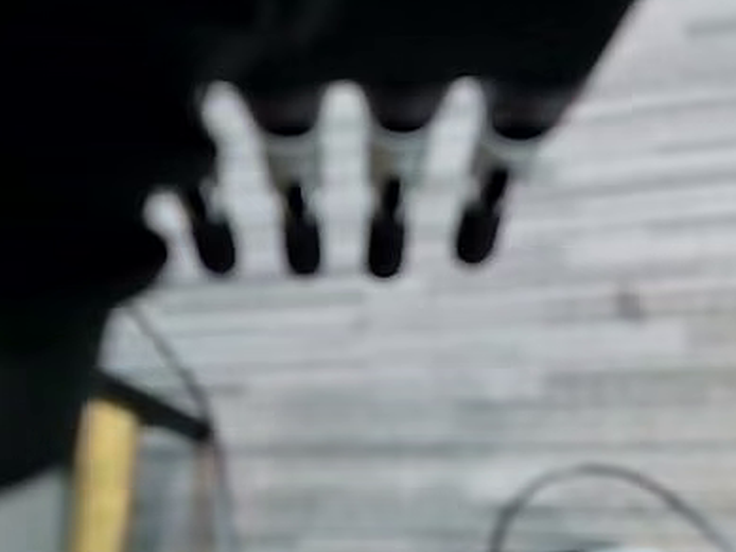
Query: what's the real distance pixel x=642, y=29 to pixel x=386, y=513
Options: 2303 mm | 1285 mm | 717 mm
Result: 717 mm
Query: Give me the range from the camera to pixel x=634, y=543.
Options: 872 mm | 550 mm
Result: 550 mm
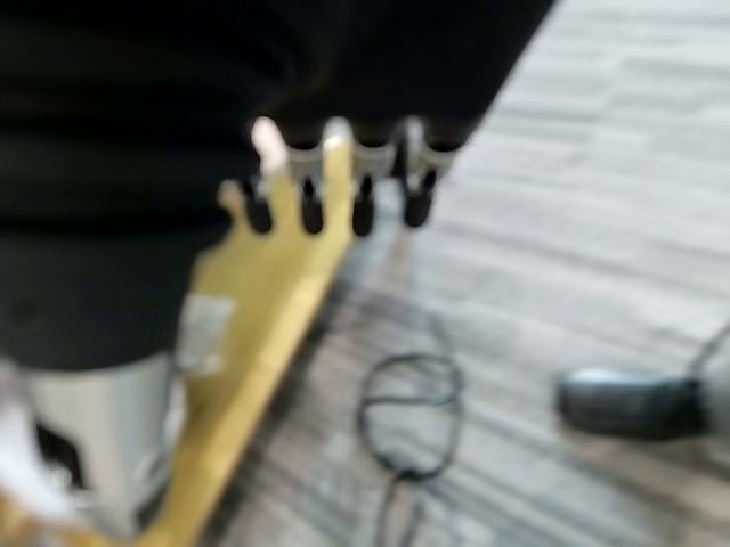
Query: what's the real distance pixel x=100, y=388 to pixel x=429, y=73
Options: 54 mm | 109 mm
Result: 109 mm
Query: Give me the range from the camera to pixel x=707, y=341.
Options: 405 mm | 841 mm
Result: 405 mm
